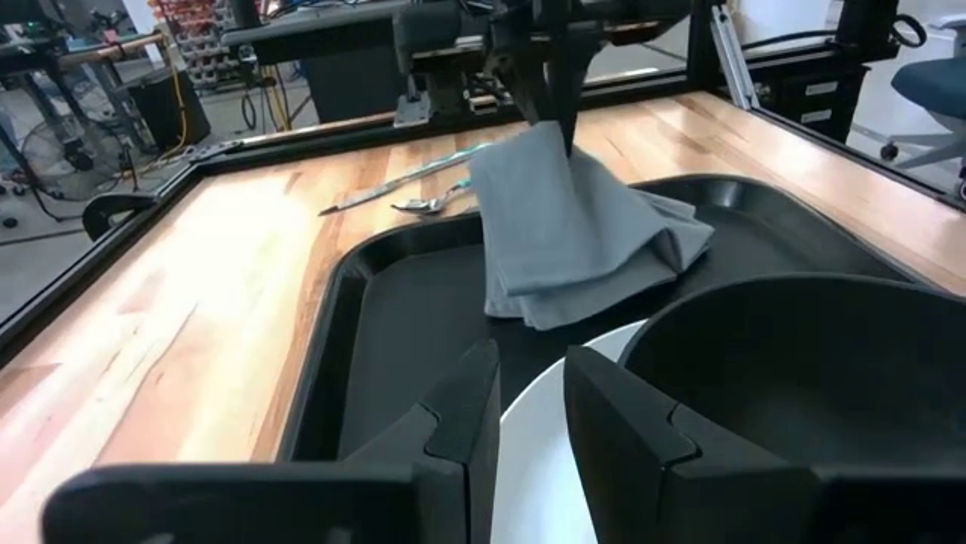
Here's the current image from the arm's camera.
[request] Is the grey cloth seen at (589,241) beyond where the jaws end up after a 5.7 inches advance along their pointing direction? True or false?
[reply] true
[request] What left-right shift would put the TCP in line with the grey cloth, in inches? Count right as positive.
[reply] +2
